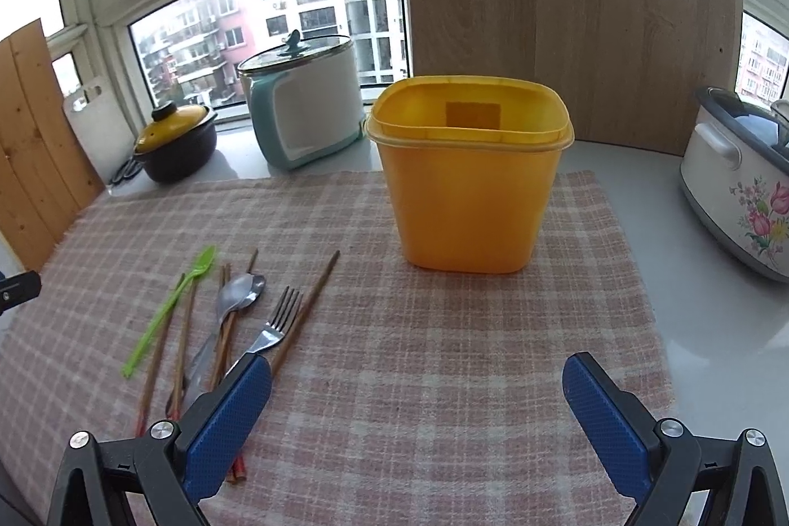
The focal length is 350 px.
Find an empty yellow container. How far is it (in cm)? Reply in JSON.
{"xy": [467, 178], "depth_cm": 21.9}
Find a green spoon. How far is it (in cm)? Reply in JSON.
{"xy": [162, 312], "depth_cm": 28.0}
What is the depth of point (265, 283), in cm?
30.6
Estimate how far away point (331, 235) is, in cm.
34.7
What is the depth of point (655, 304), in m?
0.26
